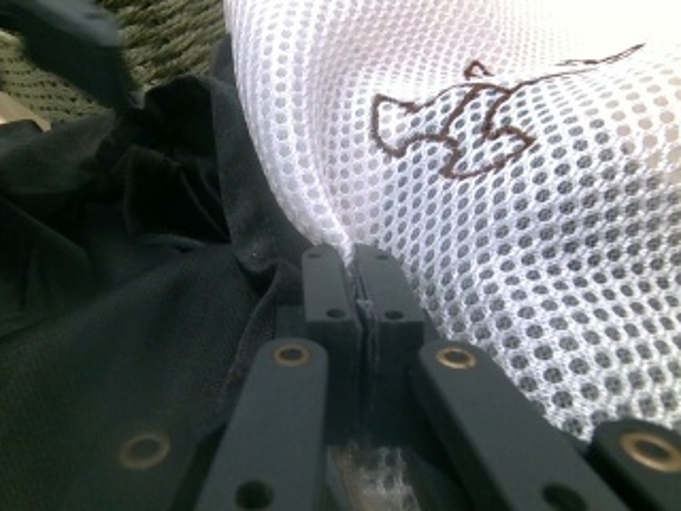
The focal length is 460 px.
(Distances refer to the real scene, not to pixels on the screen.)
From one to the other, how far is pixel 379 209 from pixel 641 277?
6.4cm

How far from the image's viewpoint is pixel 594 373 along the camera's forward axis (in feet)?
0.31

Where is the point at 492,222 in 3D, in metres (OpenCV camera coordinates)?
(0.036, -0.008, 0.114)

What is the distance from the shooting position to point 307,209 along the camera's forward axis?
0.408 ft

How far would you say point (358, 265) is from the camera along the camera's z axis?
0.331 feet

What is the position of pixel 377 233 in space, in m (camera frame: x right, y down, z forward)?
(0.010, -0.006, 0.135)

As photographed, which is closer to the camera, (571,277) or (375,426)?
(375,426)

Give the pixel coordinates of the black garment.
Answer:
(45,352)

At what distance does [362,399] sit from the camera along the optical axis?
0.09 metres

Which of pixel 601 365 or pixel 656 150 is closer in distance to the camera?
pixel 601 365

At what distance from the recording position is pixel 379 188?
137 millimetres

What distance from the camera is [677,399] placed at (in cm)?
9.3

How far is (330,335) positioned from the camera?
0.260ft

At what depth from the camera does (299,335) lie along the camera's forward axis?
82 mm

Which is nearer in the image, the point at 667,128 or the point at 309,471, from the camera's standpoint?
the point at 309,471

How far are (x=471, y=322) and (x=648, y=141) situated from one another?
69 millimetres

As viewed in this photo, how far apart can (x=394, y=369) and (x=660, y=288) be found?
6.6cm

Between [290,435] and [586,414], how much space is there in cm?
6.6
